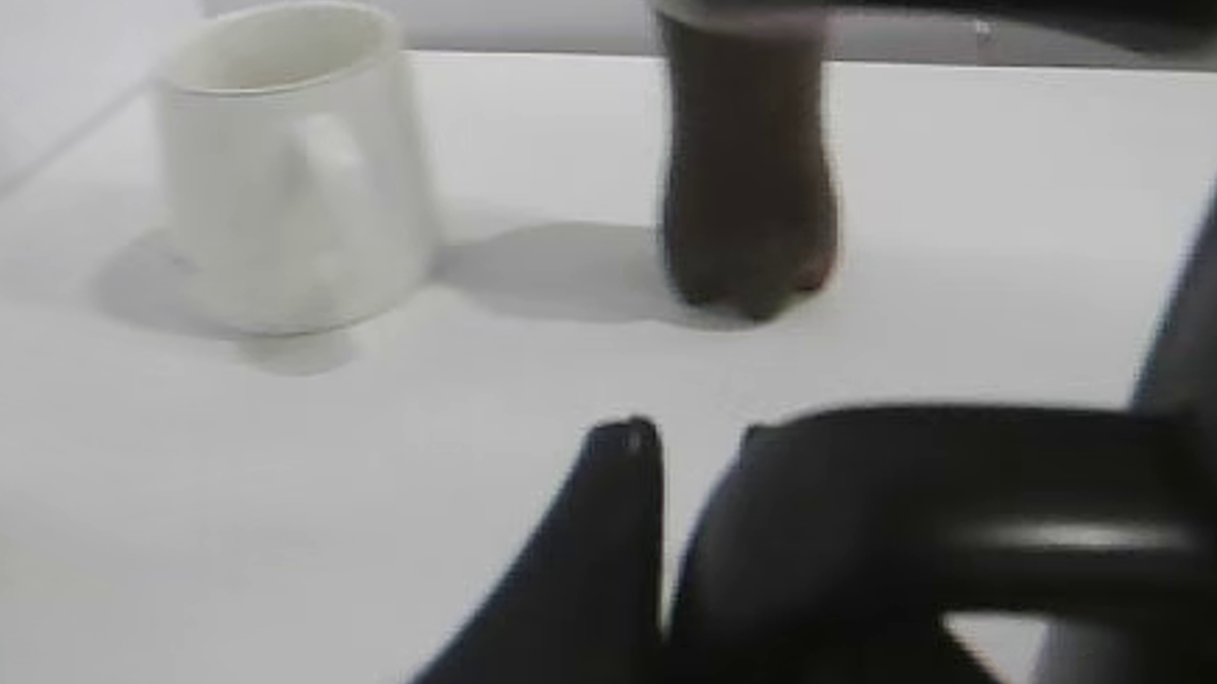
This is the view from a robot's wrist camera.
Q: The handle at pixel <1025, 509> is fixed in place. Closer to the camera or farther from it: which way does the white mug at pixel <302, 163> have to go to reach it?
A: closer
Q: From the camera's view, compared with the handle at pixel <1025, 509>, is the white mug at pixel <302, 163> right or left?
A: left
Q: Check this for me: is the white mug at pixel <302, 163> wider than 4.8cm?
A: Yes.
